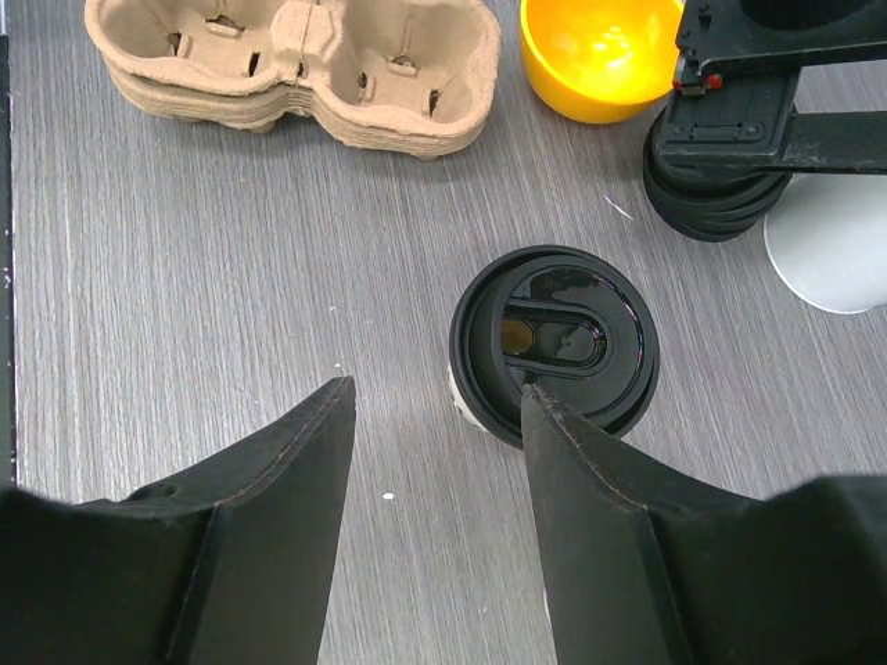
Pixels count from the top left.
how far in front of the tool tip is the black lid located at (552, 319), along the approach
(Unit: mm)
60 mm
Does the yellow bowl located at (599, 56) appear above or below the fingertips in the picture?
above
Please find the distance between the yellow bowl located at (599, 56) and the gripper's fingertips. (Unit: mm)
322 mm
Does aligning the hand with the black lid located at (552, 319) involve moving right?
yes
